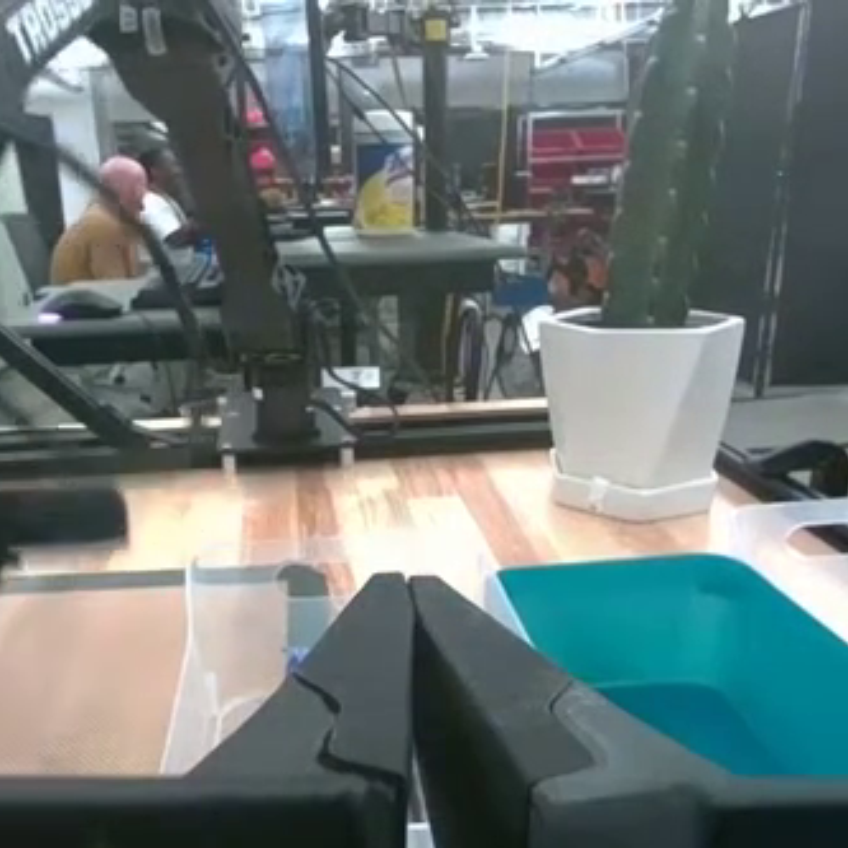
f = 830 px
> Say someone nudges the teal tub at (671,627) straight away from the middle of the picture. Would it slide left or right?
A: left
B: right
B: right
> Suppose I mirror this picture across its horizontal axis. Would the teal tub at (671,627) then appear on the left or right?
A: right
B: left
A: right
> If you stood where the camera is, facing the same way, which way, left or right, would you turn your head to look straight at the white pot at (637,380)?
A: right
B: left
A: right
